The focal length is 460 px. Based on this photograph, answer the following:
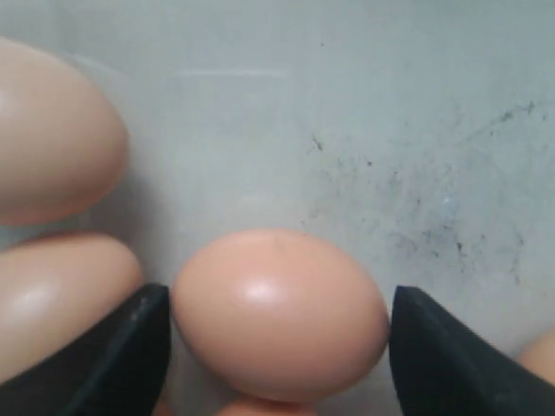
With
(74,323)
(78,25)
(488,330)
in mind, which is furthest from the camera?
(488,330)

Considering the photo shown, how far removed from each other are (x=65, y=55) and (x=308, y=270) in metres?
0.094

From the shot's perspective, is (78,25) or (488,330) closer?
(78,25)

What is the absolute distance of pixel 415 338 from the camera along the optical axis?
10.3 centimetres

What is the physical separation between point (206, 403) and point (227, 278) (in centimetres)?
6.8

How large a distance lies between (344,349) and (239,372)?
2.4 centimetres

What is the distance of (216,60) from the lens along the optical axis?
137 mm

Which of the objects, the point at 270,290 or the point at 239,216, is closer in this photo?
the point at 270,290

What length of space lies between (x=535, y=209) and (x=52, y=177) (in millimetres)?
140

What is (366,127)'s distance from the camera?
0.468ft

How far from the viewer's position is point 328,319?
4.13 inches

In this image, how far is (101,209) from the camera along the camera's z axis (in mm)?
143

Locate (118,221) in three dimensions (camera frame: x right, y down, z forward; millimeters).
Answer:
(-48, 4, 144)

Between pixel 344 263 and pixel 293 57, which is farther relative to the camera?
pixel 293 57

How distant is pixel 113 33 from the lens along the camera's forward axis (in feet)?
0.443

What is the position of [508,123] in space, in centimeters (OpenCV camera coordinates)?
(7.2, -2.6, 14.4)

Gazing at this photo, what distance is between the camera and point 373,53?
139mm

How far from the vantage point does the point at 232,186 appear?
14.4 centimetres

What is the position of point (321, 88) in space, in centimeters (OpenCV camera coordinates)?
(1.3, -3.6, 14.0)

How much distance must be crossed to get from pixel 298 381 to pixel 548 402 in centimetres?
5.0

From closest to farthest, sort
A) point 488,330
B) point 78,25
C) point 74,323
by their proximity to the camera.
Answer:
1. point 74,323
2. point 78,25
3. point 488,330

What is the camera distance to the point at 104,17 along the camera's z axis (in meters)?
0.134

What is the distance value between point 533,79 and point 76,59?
13.8cm
